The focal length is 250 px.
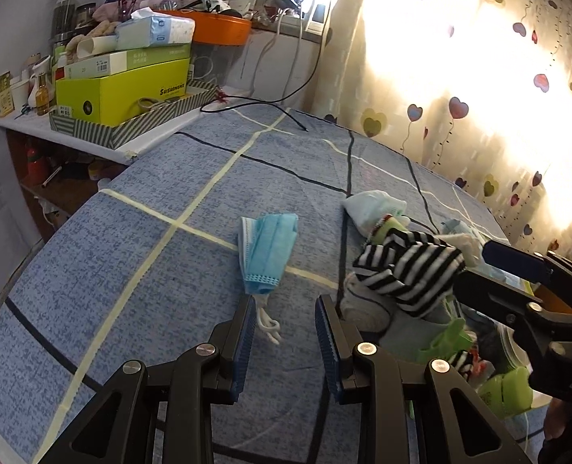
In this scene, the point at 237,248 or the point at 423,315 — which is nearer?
the point at 423,315

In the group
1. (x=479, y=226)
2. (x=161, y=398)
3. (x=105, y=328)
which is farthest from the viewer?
(x=479, y=226)

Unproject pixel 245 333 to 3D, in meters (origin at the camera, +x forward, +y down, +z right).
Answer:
(0.089, 0.039, -0.015)

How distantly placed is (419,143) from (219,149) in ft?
1.763

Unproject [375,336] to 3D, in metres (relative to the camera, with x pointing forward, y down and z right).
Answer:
(0.182, 0.086, 0.074)

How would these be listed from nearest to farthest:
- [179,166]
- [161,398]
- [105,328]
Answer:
[161,398] → [105,328] → [179,166]

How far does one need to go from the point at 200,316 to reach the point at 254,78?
695 mm

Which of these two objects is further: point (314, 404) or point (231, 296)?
point (231, 296)

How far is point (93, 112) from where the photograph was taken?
0.266 metres

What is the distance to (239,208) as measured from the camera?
25.7cm

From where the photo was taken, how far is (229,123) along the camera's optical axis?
39.8cm

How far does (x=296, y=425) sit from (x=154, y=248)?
17.7cm

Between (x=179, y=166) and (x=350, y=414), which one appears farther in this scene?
(x=179, y=166)

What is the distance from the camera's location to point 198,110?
0.441 m

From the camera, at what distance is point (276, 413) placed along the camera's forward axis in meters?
0.129

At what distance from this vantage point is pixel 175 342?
0.476 feet

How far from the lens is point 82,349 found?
11.3 cm

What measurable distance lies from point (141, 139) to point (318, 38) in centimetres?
53.9

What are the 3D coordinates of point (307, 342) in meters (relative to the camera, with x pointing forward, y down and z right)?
(0.174, 0.083, 0.017)

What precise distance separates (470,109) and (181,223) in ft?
2.532

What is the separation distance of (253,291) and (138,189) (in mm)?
173

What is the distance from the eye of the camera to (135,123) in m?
0.298

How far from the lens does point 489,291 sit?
3.52 inches
